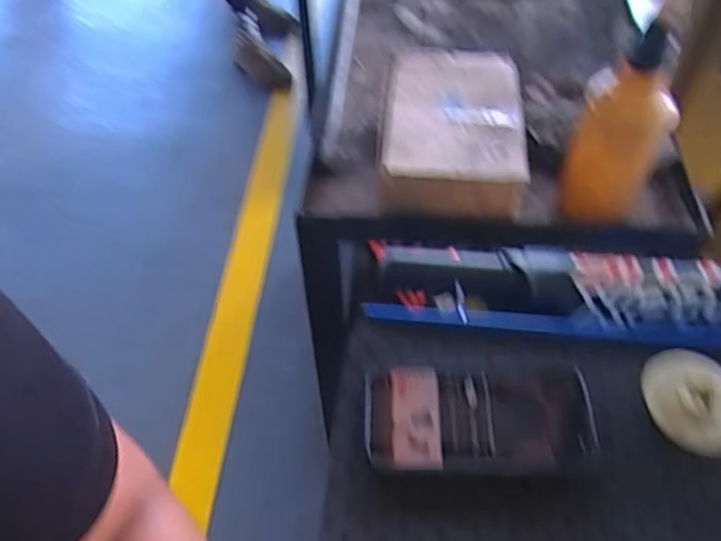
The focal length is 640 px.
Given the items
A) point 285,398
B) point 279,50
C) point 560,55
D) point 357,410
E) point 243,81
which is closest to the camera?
point 357,410

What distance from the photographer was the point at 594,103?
2.099 feet

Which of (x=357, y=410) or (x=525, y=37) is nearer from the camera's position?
(x=357, y=410)

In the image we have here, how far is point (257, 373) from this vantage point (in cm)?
166.6

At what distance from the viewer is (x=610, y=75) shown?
63.2cm

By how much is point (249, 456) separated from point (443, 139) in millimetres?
1176

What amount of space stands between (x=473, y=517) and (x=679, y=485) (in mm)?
137

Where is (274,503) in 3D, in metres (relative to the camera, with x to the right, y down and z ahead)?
(-0.212, 0.578, 1.586)

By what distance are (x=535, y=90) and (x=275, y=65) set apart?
1.514 meters

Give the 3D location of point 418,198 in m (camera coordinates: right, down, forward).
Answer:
(0.065, -0.081, 0.716)

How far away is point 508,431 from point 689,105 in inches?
48.51

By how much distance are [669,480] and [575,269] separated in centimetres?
18.7

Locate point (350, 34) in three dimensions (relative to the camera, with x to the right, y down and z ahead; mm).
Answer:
(-14, -350, 945)

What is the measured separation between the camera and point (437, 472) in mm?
405

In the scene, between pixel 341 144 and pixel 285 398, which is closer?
pixel 341 144

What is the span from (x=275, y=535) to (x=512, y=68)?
124.1cm

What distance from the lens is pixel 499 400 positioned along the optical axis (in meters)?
0.436

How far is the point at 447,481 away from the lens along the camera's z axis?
15.75 inches

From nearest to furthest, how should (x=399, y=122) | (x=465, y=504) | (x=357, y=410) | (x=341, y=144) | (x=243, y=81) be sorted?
(x=465, y=504) < (x=357, y=410) < (x=399, y=122) < (x=341, y=144) < (x=243, y=81)

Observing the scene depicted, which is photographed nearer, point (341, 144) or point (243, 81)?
point (341, 144)

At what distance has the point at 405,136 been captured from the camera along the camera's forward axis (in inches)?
27.92

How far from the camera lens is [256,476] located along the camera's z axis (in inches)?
63.84

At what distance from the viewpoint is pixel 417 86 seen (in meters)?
0.815
